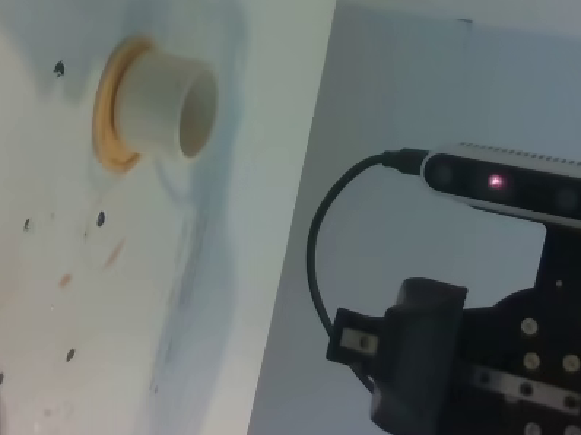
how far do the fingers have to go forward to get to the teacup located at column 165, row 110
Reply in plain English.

30.0cm.

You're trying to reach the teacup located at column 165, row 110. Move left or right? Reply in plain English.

Should be left.

